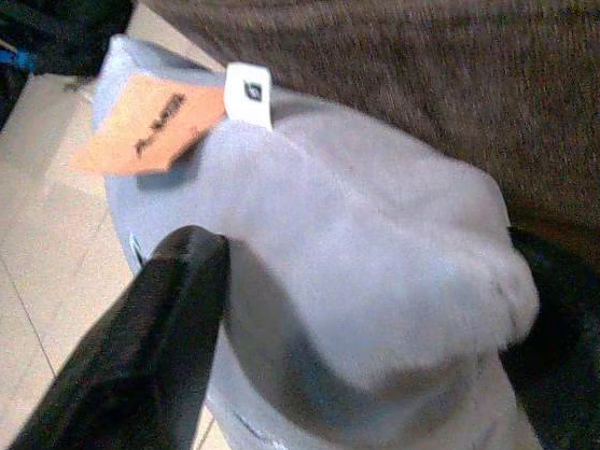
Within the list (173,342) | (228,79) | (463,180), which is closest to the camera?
(173,342)

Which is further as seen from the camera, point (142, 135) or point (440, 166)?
point (142, 135)

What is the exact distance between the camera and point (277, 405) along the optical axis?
0.318 feet

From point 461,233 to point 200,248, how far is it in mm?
47

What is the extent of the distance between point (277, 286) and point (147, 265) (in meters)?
0.025

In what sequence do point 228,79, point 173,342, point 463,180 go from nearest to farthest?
point 173,342
point 463,180
point 228,79

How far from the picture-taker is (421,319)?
0.064 metres

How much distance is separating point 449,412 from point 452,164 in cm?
5.2

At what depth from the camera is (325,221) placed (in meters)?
0.082

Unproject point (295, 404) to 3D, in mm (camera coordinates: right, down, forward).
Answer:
(-1, 37, 91)

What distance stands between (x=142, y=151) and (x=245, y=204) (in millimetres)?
50

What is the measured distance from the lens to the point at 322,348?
0.261ft

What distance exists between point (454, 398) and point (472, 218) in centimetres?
3.3

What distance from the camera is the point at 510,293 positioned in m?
0.063

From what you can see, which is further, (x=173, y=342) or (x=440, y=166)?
(x=440, y=166)

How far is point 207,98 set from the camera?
0.137m

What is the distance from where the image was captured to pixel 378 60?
10.9cm

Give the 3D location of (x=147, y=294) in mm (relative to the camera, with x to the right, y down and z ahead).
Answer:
(-25, 11, 72)

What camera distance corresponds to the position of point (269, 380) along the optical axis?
0.312ft

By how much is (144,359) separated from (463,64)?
0.086 metres

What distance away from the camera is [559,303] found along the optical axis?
0.214 feet

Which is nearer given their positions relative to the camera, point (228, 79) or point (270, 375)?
point (270, 375)

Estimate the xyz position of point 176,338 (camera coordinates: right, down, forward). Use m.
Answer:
(-0.019, 0.018, 0.069)
